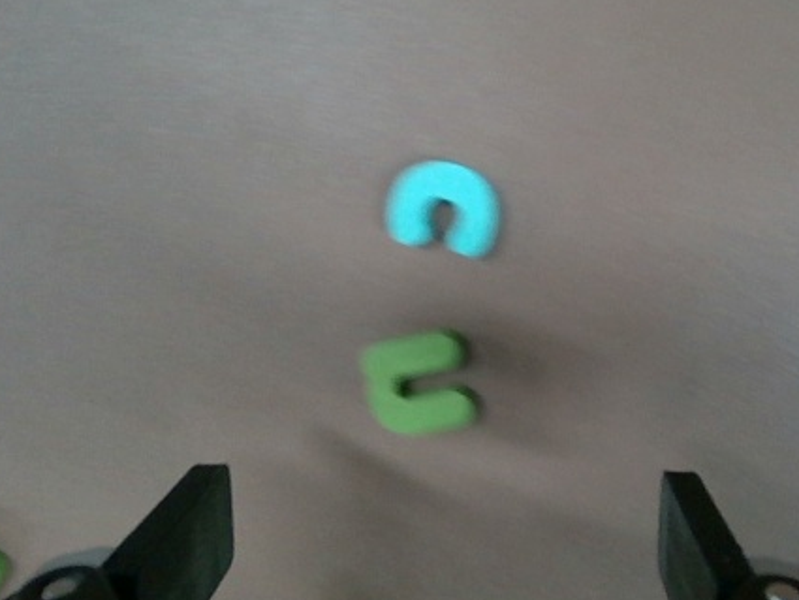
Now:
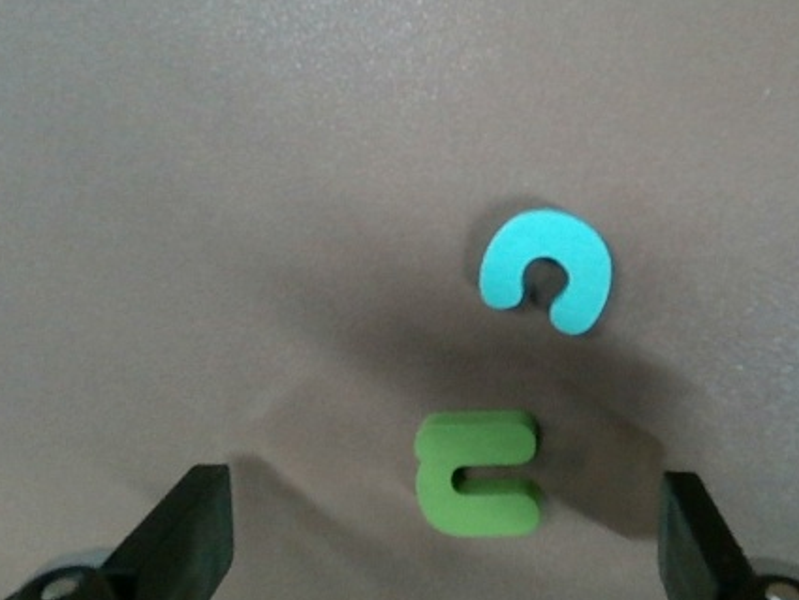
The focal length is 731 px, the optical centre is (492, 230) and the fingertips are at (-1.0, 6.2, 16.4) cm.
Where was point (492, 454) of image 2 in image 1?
[425, 364]
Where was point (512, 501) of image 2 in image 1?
[449, 400]
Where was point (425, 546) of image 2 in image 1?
[385, 450]
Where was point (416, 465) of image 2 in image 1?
[363, 380]
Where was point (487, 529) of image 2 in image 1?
[432, 425]
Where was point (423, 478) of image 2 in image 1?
[371, 390]
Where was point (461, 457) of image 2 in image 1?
[399, 369]
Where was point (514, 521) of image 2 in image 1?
[454, 417]
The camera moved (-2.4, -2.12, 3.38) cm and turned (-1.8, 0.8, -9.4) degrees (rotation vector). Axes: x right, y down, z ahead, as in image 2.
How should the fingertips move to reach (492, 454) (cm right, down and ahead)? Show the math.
In image 1: (425, 364)
Lens distortion: small
With the camera's turn undone = (425, 364) rotated by (1.8, -0.8, 9.4) degrees = (396, 327)
Disparity in y = 327 - 454 = -127 px
Pixels from centre = 327 - 230 = 97 px
Depth = (focal length × move down - pixels from centre × move ahead) / disparity = (731 × (-2.12) - 97 × 3.38) / (-127) = (-1549.72 - 327.86) / (-127) = -1877.58 / (-127) = 14.8 cm
Right of the camera = (x - centre x) × depth / focal length = (492 - 492) × 14.8 / 731 = 0.0 cm
Down from the camera = (y - centre y) × depth / focal length = (454 - 230) × 14.8 / 731 = 4.5 cm
From the fingertips = (right, down, depth) - fingertips = (0.0, 4.5, 14.8) - (-1.0, 6.2, 16.4) = (1.0, -1.7, -1.6) cm
Would the fingertips close on that exact spot? maybe
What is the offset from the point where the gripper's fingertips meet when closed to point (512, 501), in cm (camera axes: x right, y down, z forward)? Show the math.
In image 1: (449, 400)
Lens distortion: small
With the camera's turn undone = (449, 400) rotated by (1.8, -0.8, 9.4) degrees = (414, 366)
Disparity in y = 366 - 501 = -135 px
Pixels from centre = 366 - 230 = 136 px
Depth = (focal length × move down - pixels from centre × move ahead) / disparity = (731 × (-2.12) - 136 × 3.38) / (-135) = (-1549.72 - 459.68) / (-135) = -2009.4 / (-135) = 14.9 cm
Right of the camera = (x - centre x) × depth / focal length = (512 - 492) × 14.9 / 731 = 0.4 cm
Down from the camera = (y - centre y) × depth / focal length = (501 - 230) × 14.9 / 731 = 5.5 cm
From the fingertips = (right, down, depth) - fingertips = (0.4, 5.5, 14.9) - (-1.0, 6.2, 16.4) = (1.4, -0.7, -1.5) cm
Would the fingertips close on that exact spot? yes
